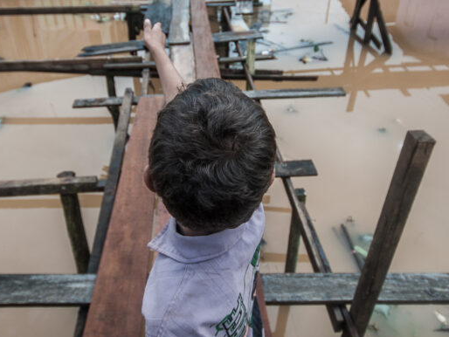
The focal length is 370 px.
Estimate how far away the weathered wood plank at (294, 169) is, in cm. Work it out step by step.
Edge pixels: (275, 169), (316, 167)
Actual size ≈ 30.5 cm
Size in the image = √((316 − 275)² + (169 − 167)²) = 41 px
Distance = focal length × actual size ÷ size in the image = 370 × 30.5 ÷ 41 = 275.2 cm
